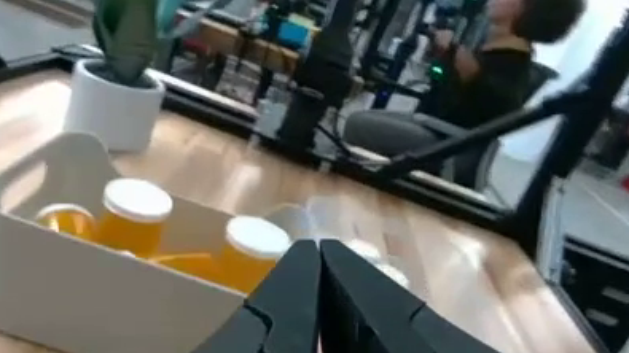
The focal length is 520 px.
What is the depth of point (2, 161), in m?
0.471
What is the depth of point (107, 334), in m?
0.297
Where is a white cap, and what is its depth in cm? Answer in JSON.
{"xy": [136, 197], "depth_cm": 34.8}
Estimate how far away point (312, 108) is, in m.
0.751
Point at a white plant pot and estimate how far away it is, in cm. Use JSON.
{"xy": [113, 110], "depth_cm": 55.6}
